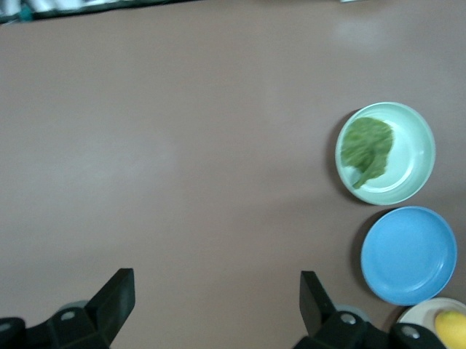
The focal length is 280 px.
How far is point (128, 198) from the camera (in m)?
0.532
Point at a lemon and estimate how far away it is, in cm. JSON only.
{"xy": [453, 328], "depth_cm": 54.5}
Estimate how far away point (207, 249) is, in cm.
54.8
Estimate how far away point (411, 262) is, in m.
0.572
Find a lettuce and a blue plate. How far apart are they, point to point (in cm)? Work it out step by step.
Lettuce: at (365, 149), depth: about 54.6 cm
Blue plate: at (408, 254), depth: about 57.1 cm
Difference in the image plane: about 23.5 cm
Depth difference = 57.1 - 54.6 = 2.5 cm
Straight-line distance = sqrt(difference in the image plane^2 + depth difference^2) = sqrt(23.5^2 + 2.5^2) = 23.6 cm
